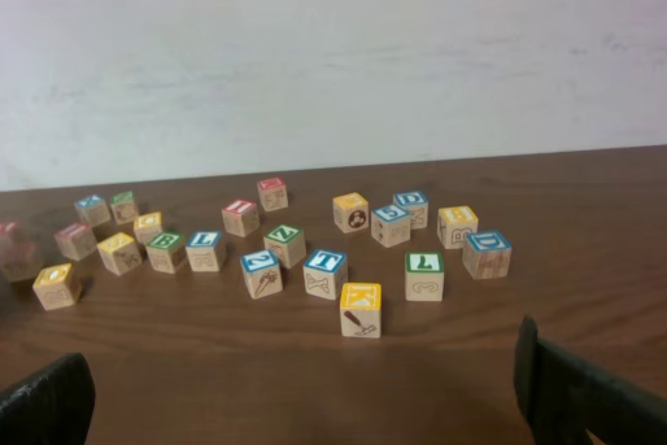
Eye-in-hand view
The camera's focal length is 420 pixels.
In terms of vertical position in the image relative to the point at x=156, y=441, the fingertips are further up.
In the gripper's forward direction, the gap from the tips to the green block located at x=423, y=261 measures 23.6 cm.
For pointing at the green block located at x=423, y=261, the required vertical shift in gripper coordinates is down.
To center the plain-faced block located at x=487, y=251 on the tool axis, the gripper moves 16.1 cm right and 9.0 cm down.
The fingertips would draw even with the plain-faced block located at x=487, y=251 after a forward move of 24.4 cm.
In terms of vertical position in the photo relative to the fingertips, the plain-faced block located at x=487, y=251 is further up.
